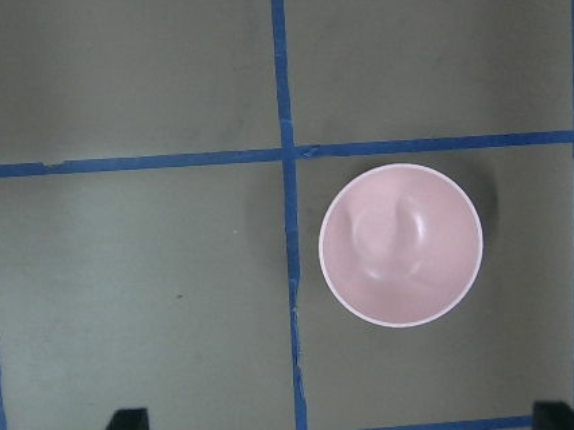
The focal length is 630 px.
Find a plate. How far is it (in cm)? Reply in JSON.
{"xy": [400, 246], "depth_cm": 50.7}
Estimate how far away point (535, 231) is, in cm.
51.2
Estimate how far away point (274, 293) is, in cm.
50.6
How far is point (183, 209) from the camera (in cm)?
49.3
